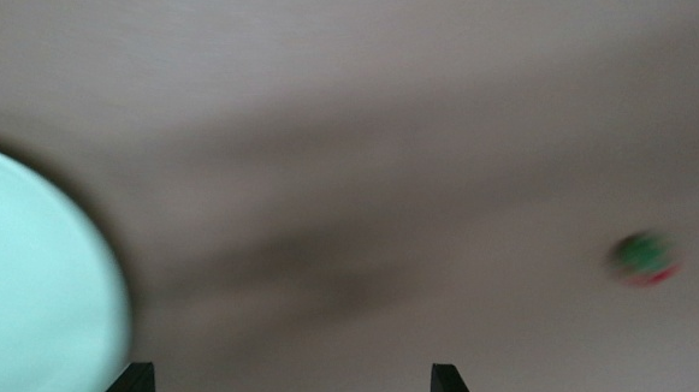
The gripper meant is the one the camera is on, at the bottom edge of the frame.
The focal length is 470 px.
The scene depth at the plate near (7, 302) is 26.4 cm.
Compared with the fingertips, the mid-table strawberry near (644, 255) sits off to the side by 23.4 cm right.
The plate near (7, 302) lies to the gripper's left.
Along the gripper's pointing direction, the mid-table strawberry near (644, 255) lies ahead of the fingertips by 16.1 cm.
